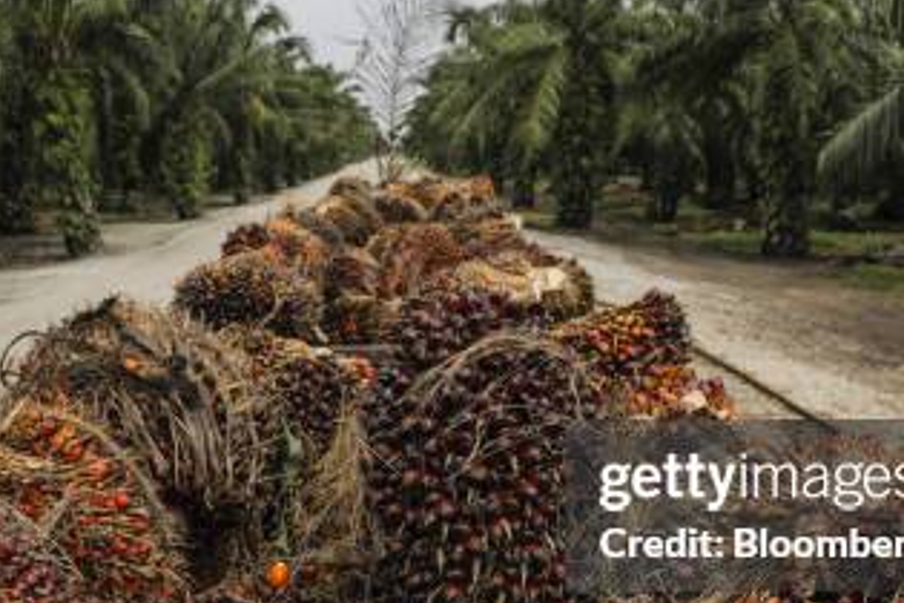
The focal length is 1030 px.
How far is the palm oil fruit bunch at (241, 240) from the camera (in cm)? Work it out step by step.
Opposite edges: (219, 247), (269, 236)
True size ≈ 31.3 cm
Apparent size = √((269 − 219)² + (247 − 236)²) = 51 px
Depth = focal length × true size ÷ apparent size = 1030 × 31.3 ÷ 51 = 632.1 cm
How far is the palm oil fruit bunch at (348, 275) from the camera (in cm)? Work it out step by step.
Opposite edges: (323, 279), (380, 279)
True size ≈ 33.2 cm
Apparent size = 380 − 323 = 57 px
Depth = focal length × true size ÷ apparent size = 1030 × 33.2 ÷ 57 = 599.9 cm
